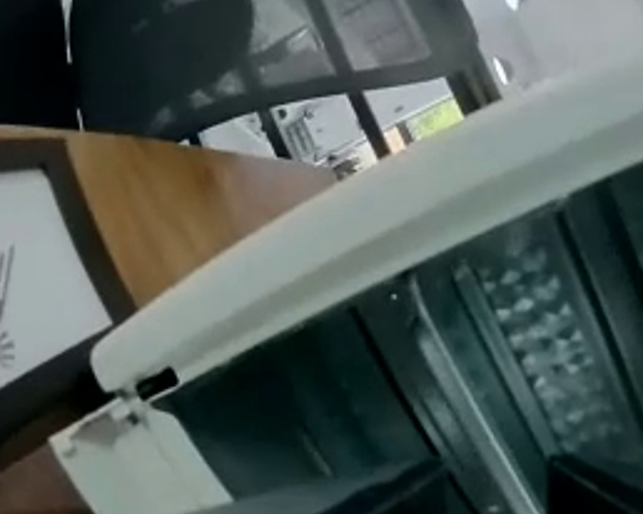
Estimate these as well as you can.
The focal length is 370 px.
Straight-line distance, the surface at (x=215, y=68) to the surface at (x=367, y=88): 7.8 inches.
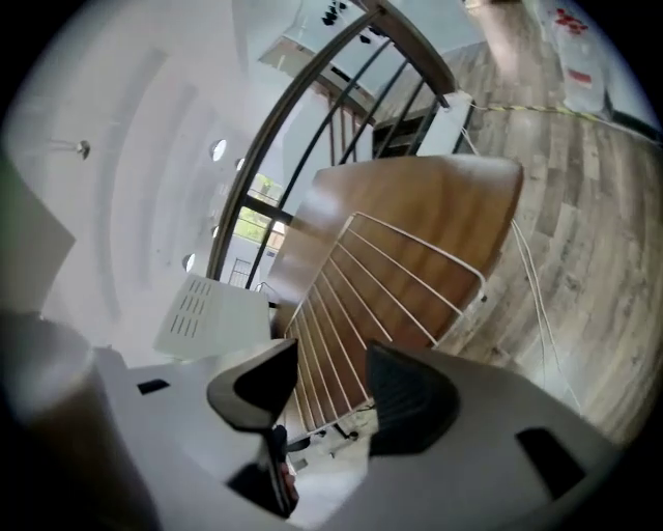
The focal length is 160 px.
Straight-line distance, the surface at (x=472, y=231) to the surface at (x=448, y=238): 0.9 inches.
